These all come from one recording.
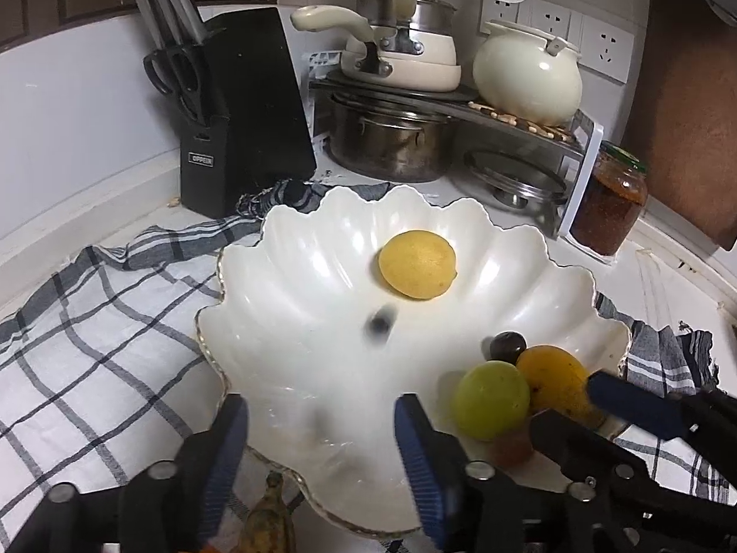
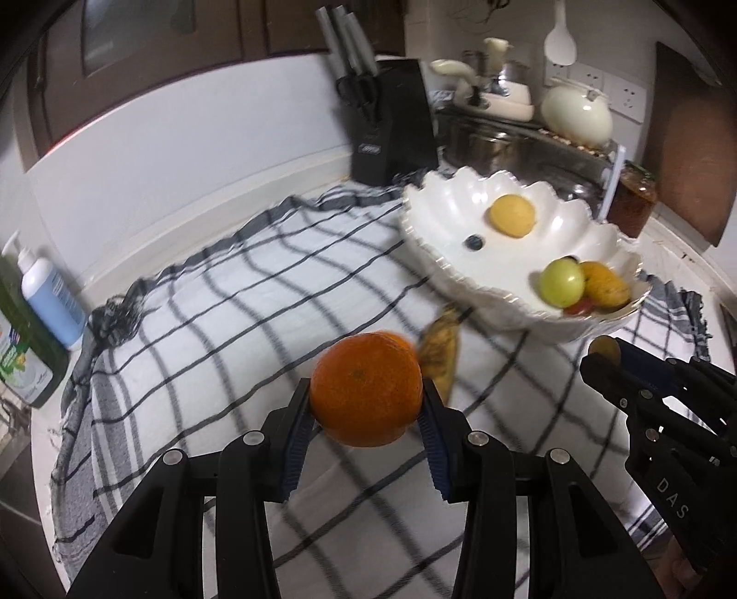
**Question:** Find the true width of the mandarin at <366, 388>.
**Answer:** 0.043 m

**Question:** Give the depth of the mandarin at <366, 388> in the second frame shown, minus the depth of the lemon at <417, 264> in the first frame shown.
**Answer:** -0.166 m

